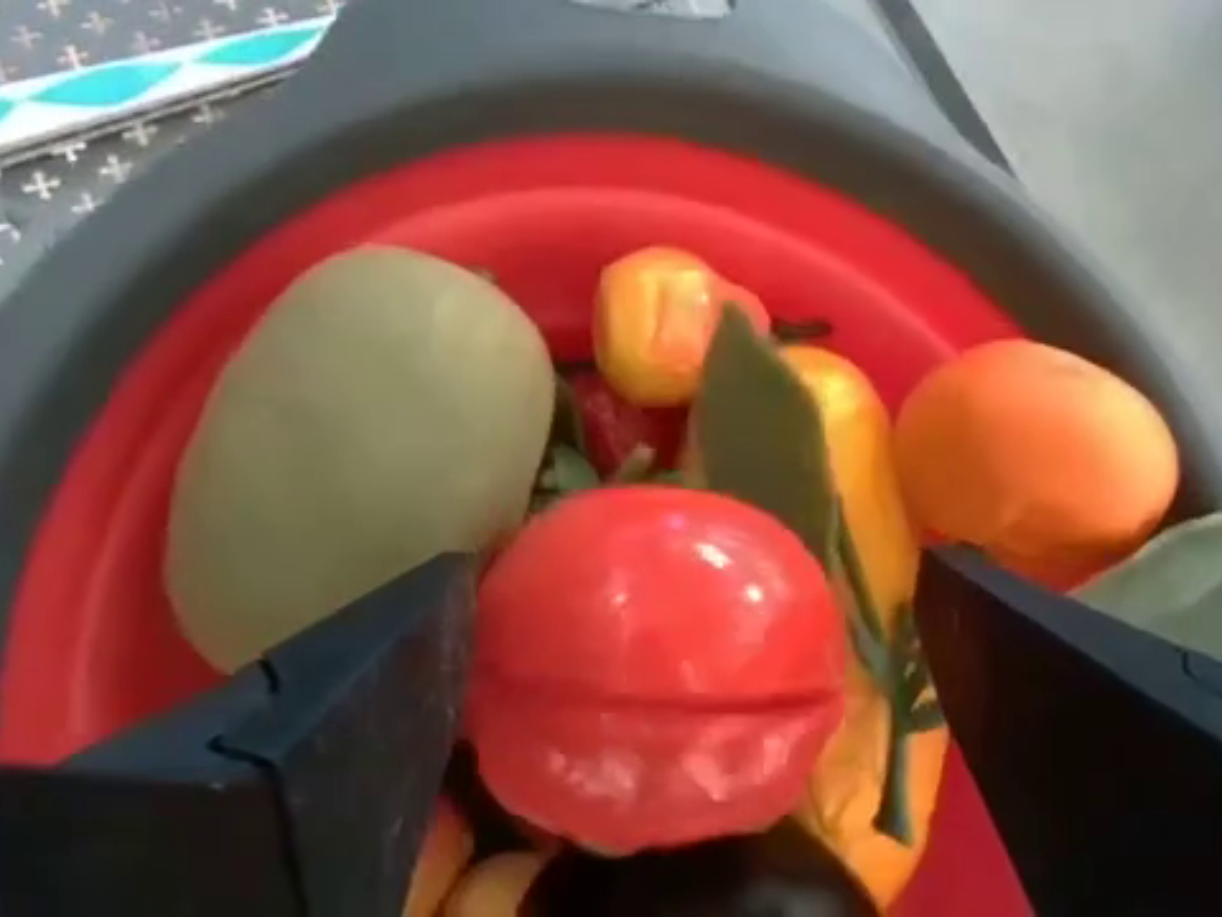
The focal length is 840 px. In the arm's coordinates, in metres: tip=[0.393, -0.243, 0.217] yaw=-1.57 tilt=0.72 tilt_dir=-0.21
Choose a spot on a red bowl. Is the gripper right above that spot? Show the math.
Red bowl: pixel (108, 635)
Where the gripper would land: (719, 595)
Offset right in the picture: about -0.084 m
Offset up in the picture: about -0.004 m
Picture right, in the arm's axes = (cos(yaw), sin(yaw)) = (cos(-1.57), sin(-1.57)) = (0.001, -1.000)
Picture up, in the arm's axes = (-sin(yaw), cos(yaw)) = (1.000, 0.001)
Move = offset right * picture right + offset up * picture up = -0.084 * (0.001, -1.000) + (-0.004) * (1.000, 0.001) = (-0.004, 0.084) m
New position = tip + move = (0.393, -0.243) + (-0.004, 0.084) = (0.389, -0.159) m
Distance to move = sqrt((-0.004)^2 + 0.084^2) = 0.084 m
Lined up (within 0.02 m)? 0.084 >= 0.02, so no
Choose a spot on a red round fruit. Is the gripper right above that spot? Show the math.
Red round fruit: pixel (655, 666)
Where the gripper would land: (719, 595)
Offset right in the picture: about -0.010 m
Offset up in the picture: about -0.010 m
Picture right, in the arm's axes = (cos(yaw), sin(yaw)) = (cos(-1.57), sin(-1.57)) = (0.001, -1.000)
Picture up, in the arm's axes = (-sin(yaw), cos(yaw)) = (1.000, 0.001)
Move = offset right * picture right + offset up * picture up = -0.010 * (0.001, -1.000) + (-0.010) * (1.000, 0.001) = (-0.010, 0.010) m
New position = tip + move = (0.393, -0.243) + (-0.010, 0.010) = (0.383, -0.233) m
Distance to move = sqrt((-0.010)^2 + 0.010^2) = 0.014 m
Lined up (within 0.02 m)? 0.014 < 0.02, so yes
